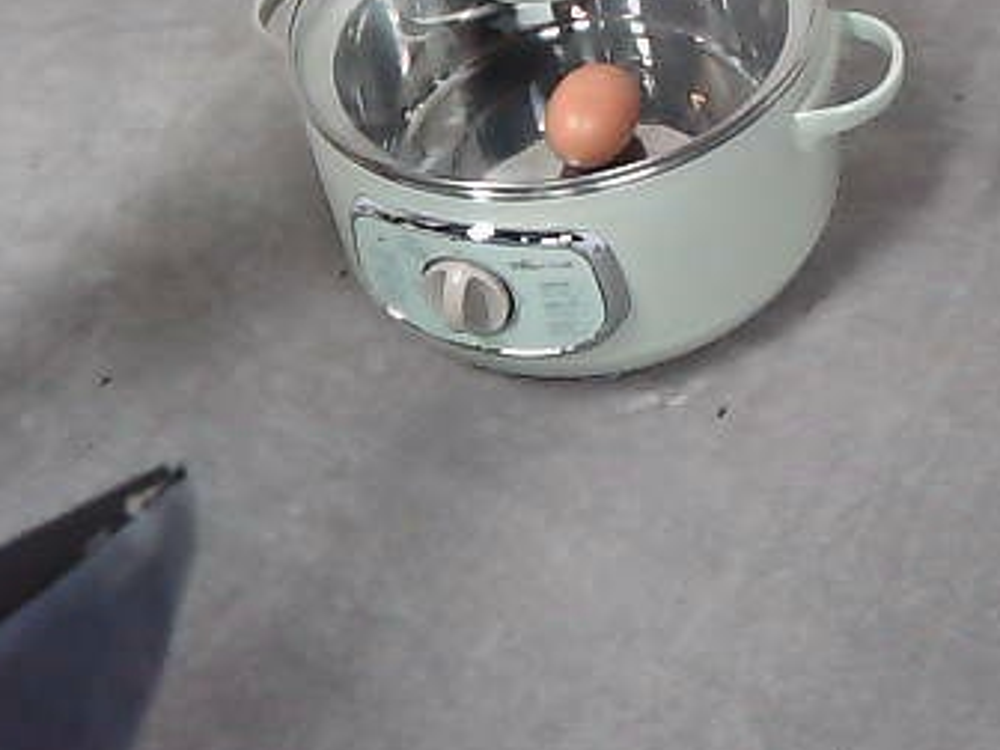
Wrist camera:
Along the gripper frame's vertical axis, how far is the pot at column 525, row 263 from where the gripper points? 0.13 m down
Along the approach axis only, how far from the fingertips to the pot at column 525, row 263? 0.38 m
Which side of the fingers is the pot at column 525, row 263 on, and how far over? 0.05 m left
